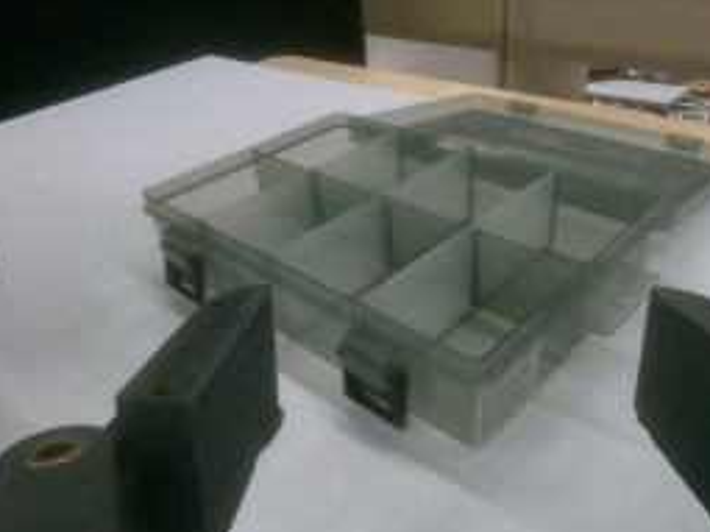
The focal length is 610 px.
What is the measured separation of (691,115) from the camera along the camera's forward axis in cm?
208.7

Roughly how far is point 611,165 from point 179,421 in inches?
13.64

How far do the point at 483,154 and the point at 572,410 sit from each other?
0.459 feet

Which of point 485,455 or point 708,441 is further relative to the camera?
point 485,455

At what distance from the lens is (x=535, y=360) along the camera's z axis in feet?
0.639

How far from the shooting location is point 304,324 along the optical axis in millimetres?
236

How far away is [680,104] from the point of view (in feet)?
7.162

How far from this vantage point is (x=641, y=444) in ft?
0.624

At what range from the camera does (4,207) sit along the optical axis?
1.295 ft

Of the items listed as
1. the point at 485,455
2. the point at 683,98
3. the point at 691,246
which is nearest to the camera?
the point at 485,455

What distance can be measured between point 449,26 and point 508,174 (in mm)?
1712

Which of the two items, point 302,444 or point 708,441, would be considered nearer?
point 708,441

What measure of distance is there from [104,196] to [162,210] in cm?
14.7

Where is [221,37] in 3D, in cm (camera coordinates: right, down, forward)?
(-26.5, -46.0, 125.6)

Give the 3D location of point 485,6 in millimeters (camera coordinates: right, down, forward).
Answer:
(381, -746, 1738)

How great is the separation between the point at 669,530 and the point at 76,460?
165 mm

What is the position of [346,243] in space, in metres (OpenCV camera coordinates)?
(-0.003, -0.009, 0.257)

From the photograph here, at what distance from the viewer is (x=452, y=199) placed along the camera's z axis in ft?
0.983

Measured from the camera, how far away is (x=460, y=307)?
0.249 metres

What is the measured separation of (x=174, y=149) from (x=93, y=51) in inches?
28.14

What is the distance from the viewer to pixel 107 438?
0.225ft

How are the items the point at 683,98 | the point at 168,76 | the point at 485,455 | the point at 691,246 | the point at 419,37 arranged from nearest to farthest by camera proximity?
the point at 485,455
the point at 691,246
the point at 168,76
the point at 419,37
the point at 683,98

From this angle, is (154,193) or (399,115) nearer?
(154,193)
